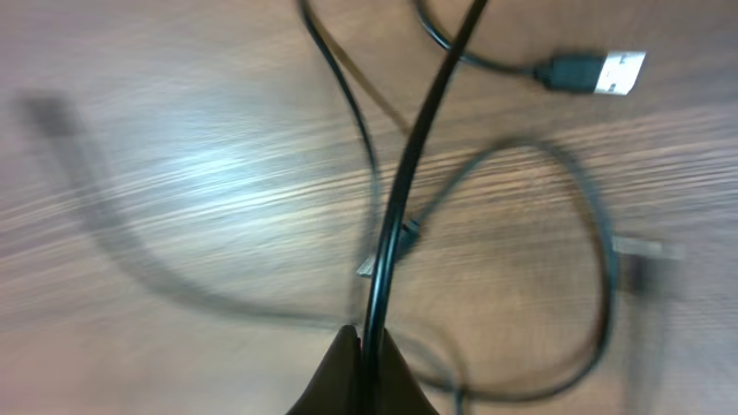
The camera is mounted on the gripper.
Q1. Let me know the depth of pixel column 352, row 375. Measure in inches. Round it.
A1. roughly 3 in

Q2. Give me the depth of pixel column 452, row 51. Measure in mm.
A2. roughly 145 mm

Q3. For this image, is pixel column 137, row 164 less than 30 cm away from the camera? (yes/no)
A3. yes

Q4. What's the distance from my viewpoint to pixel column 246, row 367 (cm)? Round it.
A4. roughly 19 cm

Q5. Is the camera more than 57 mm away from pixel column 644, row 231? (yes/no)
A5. yes

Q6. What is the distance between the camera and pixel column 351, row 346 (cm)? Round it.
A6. roughly 8 cm

